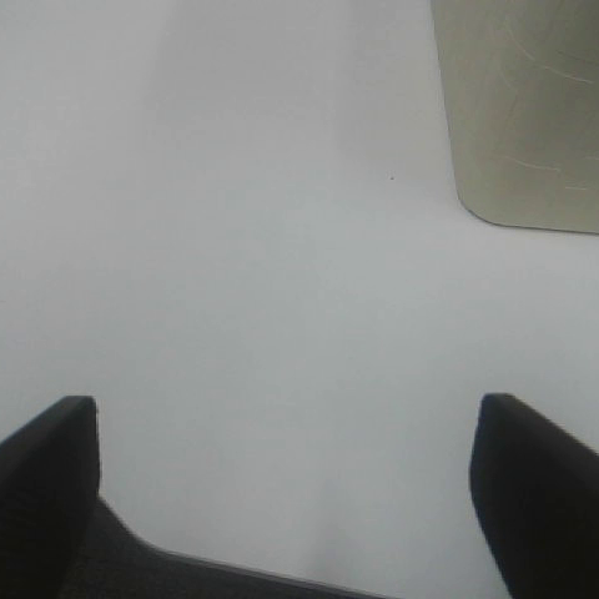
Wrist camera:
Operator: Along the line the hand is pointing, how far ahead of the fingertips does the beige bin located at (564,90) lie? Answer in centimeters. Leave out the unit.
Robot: 23.4
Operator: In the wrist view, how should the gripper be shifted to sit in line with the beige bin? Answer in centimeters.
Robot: right by 14.9, up by 4.7
